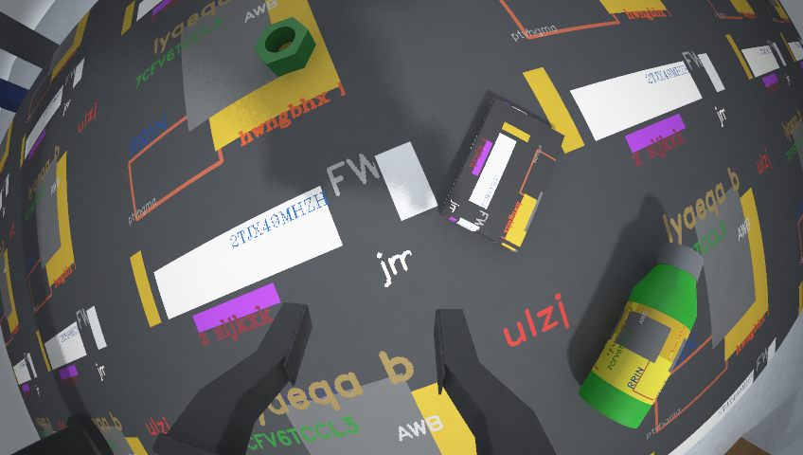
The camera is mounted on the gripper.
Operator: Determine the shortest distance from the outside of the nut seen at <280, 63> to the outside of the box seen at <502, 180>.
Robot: 0.112 meters
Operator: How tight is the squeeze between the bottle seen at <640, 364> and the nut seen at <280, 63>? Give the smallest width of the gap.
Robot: 0.233 meters
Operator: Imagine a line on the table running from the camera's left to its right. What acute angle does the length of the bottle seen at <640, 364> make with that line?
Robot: 61 degrees
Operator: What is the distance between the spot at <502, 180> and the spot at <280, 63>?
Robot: 0.143 meters
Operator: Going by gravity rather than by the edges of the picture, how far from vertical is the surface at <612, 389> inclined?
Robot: 33 degrees
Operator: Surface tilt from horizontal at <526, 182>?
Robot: 0 degrees
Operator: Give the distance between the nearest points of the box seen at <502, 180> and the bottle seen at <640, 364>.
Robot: 0.075 meters
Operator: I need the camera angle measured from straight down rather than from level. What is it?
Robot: 4 degrees
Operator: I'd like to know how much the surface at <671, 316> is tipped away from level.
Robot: 29 degrees
